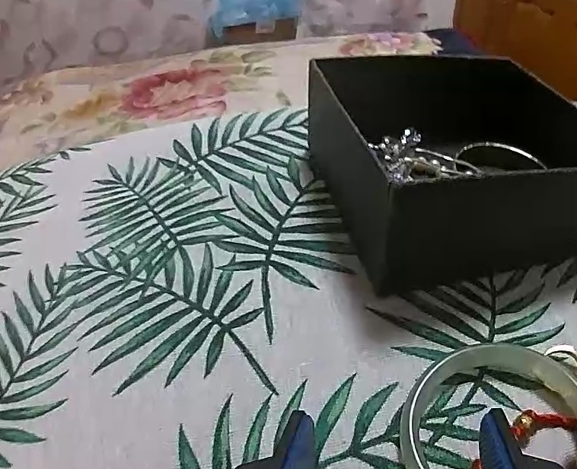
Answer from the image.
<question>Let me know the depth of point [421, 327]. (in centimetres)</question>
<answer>17 cm</answer>
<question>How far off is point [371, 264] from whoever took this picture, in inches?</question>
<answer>7 in</answer>
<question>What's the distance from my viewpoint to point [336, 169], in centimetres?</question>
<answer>22 cm</answer>
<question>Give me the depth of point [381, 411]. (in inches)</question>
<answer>6 in</answer>
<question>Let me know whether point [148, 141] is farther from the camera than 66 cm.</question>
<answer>nope</answer>
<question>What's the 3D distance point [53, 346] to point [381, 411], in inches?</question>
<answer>5 in</answer>
